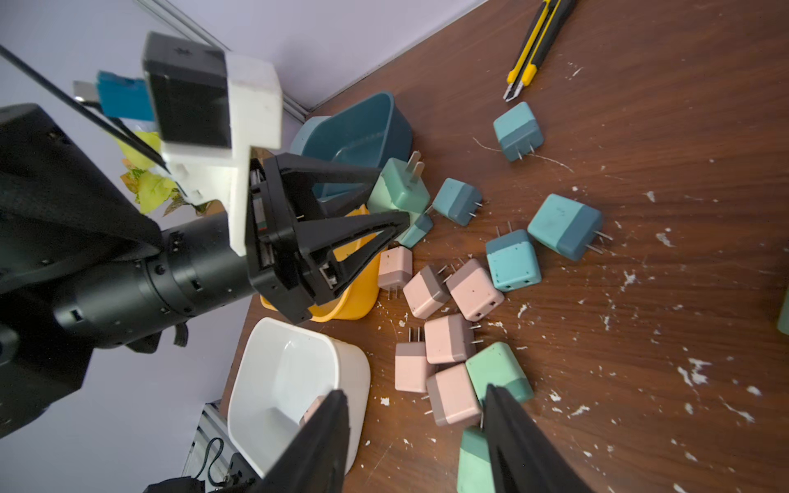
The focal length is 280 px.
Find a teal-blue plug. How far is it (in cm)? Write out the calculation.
Position in the image: (458, 199)
Endpoints: (439, 190), (475, 210)
Apparent size = sqrt((475 - 439)**2 + (210 - 190)**2) = 41 px
Real size ~ 5.0 cm
Distance from the camera = focal length * real size / apparent size = 280 * 5.0 / 41 = 34.1 cm
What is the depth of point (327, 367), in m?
0.410
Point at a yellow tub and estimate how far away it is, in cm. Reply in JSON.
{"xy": [354, 303], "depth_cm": 36.0}
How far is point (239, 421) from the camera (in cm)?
42.2
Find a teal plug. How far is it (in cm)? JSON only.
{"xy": [565, 224], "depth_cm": 24.4}
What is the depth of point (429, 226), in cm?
37.1
